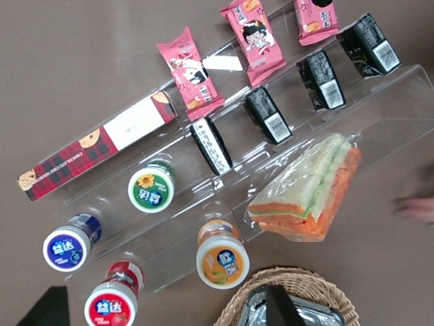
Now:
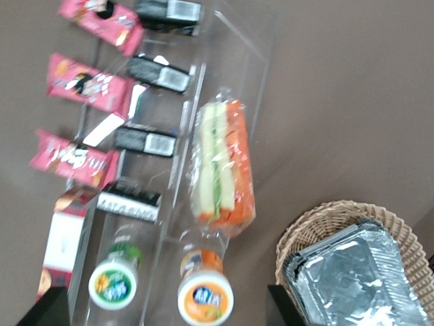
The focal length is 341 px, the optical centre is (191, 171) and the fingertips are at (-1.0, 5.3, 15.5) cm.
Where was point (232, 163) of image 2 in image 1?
[332, 189]
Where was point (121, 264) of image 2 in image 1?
[171, 182]
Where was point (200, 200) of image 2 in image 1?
[300, 194]
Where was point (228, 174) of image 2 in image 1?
[326, 195]
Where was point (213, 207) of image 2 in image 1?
[306, 208]
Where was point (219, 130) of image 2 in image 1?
[337, 159]
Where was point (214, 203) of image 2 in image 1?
[308, 206]
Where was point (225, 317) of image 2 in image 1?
[224, 287]
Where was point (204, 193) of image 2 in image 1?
[306, 192]
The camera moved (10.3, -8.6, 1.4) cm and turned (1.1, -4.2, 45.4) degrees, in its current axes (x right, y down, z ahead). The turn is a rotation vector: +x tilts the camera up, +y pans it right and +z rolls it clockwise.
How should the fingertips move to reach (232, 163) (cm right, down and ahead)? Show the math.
In image 1: (332, 189)
Lens distortion: small
Without the rotation = (332, 189) rotated by (-1.1, 4.2, -45.4) degrees = (331, 77)
Disparity in x = 331 - 232 = 99 px
Pixels from centre = 331 - 191 = 140 px
Depth = (focal length * move right - pixels from centre * move ahead) / disparity = (341 * 10.3 - 140 * 1.4) / 99 = (3512.3 - 196) / 99 = 3316.3 / 99 = 33.5 cm
Right of the camera = (x - centre x) * depth / focal length = (232 - 191) * 33.5 / 341 = 4.0 cm
Down from the camera = (y - centre y) * depth / focal length = (163 - 171) * 33.5 / 341 = -0.8 cm
Offset = (right, down, depth) - fingertips = (4.0, -0.8, 33.5) - (-1.0, 5.3, 15.5) = (5.0, -6.1, 18.0) cm
If I closed now, would that point be between the fingertips? no
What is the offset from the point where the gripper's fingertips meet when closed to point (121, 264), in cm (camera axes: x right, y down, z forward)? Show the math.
In image 1: (171, 182)
Lens distortion: small
Without the rotation = (171, 182) rotated by (-1.1, 4.2, -45.4) degrees = (210, 189)
Disparity in x = 210 - 121 = 89 px
Pixels from centre = 210 - 191 = 19 px
Depth = (focal length * move right - pixels from centre * move ahead) / disparity = (341 * 10.3 - 19 * 1.4) / 89 = (3512.3 - 26.6) / 89 = 3485.7 / 89 = 39.2 cm
Right of the camera = (x - centre x) * depth / focal length = (121 - 191) * 39.2 / 341 = -8.0 cm
Down from the camera = (y - centre y) * depth / focal length = (264 - 171) * 39.2 / 341 = 10.7 cm
Offset = (right, down, depth) - fingertips = (-8.0, 10.7, 39.2) - (-1.0, 5.3, 15.5) = (-7.0, 5.4, 23.7) cm
If I closed now, would that point be between the fingertips? no
